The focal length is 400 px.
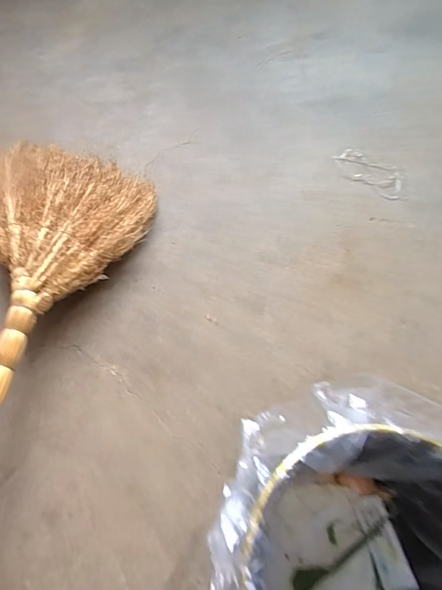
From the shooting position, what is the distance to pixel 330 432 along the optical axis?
373 mm

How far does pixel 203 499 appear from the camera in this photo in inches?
22.87

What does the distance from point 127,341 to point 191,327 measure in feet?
0.339

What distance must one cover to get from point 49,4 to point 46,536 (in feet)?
3.661

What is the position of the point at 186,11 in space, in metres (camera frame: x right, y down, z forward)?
(-0.082, -0.701, 0.886)

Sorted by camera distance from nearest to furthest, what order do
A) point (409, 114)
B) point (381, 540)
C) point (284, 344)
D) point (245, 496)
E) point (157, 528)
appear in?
point (245, 496) → point (381, 540) → point (157, 528) → point (284, 344) → point (409, 114)

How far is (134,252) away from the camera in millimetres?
688

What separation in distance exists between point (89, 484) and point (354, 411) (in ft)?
1.236

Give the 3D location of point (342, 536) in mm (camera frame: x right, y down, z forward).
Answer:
(127, 257, 500)

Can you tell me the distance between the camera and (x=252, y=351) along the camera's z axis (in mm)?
651

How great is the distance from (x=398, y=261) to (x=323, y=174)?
0.207 m

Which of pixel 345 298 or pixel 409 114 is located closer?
pixel 345 298

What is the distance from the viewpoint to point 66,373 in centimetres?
61.2

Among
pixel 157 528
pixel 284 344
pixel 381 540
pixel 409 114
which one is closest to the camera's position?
pixel 381 540

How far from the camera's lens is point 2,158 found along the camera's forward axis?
0.700 meters

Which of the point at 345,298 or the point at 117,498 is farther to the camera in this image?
the point at 345,298

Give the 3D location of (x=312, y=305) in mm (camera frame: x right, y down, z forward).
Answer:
(144, 13, 678)

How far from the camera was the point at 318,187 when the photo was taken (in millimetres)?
754

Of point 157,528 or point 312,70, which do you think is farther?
point 312,70

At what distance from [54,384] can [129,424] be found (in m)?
0.128

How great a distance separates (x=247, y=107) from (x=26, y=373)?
668 mm

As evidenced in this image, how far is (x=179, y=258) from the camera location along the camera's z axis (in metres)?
0.690

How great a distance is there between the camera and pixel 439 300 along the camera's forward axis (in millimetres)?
700
